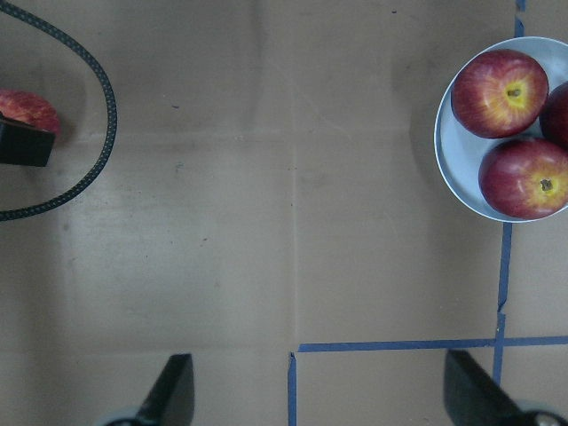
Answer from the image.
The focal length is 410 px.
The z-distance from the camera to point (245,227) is 44.2 cm.
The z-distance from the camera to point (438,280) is 45.6 cm.
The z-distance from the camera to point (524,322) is 46.7 cm.
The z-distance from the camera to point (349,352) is 46.9 cm.
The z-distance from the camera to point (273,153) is 43.0 cm.
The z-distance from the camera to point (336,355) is 46.9 cm.
